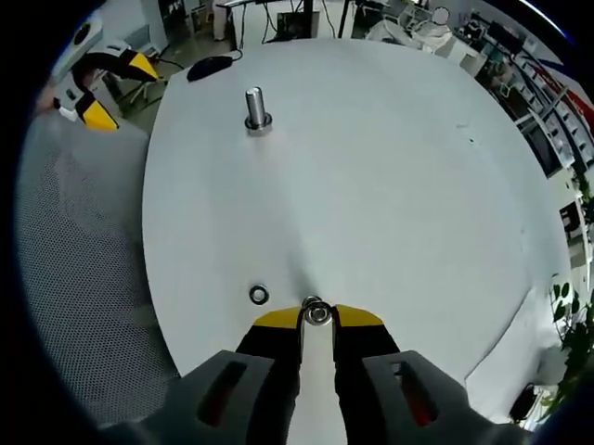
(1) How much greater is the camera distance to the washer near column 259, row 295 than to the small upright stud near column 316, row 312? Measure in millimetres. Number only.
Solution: 55
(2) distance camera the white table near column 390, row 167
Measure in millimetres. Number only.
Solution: 235
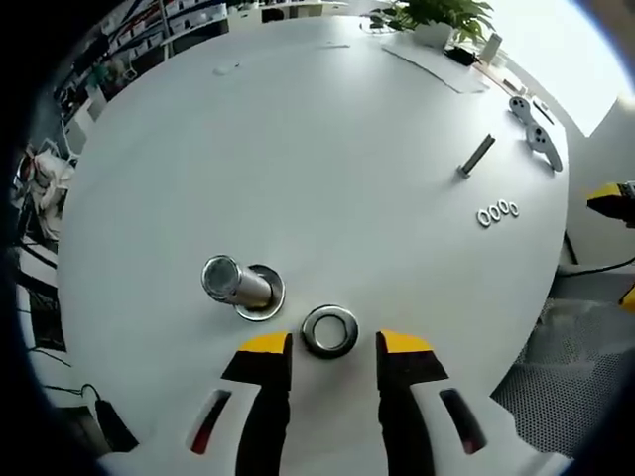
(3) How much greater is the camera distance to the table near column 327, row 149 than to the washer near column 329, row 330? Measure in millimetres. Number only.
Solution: 55
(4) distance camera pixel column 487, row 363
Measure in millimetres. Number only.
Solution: 122
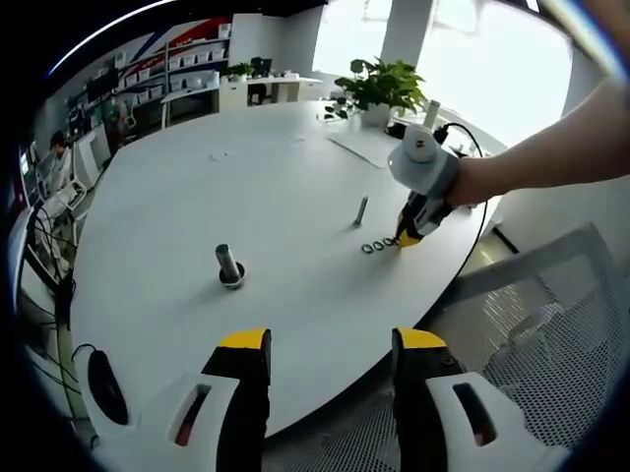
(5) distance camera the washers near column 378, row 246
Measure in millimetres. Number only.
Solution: 346
